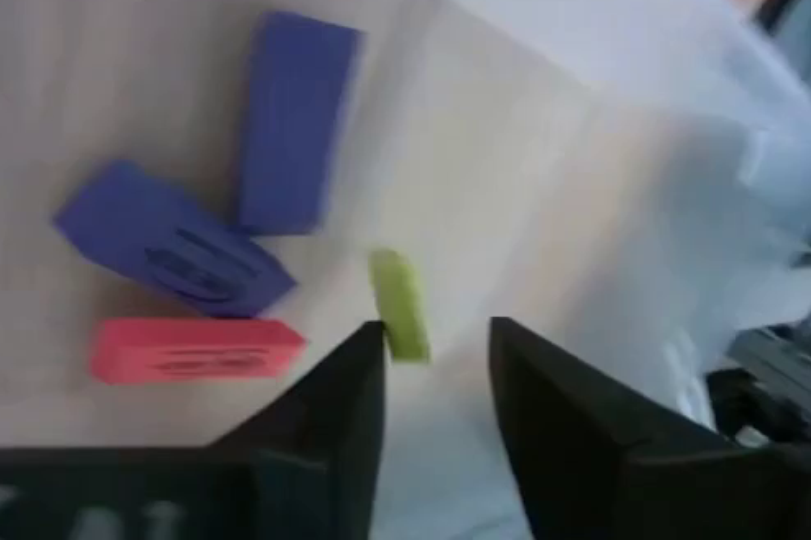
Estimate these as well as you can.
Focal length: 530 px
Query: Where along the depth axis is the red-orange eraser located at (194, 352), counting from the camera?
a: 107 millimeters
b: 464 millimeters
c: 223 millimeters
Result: a
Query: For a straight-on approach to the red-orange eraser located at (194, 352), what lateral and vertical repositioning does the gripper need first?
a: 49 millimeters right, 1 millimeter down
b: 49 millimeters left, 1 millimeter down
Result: b
